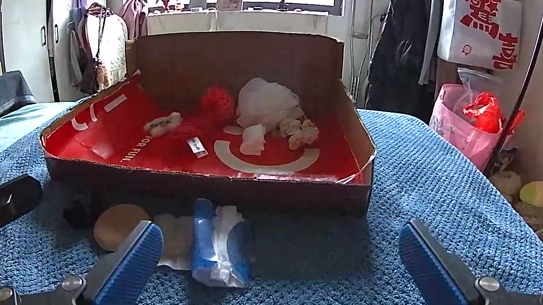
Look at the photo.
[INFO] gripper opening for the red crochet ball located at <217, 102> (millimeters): 55
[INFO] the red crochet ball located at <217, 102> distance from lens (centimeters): 39.6
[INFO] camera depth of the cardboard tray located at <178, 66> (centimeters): 45.3
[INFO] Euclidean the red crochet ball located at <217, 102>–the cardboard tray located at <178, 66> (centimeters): 12.4
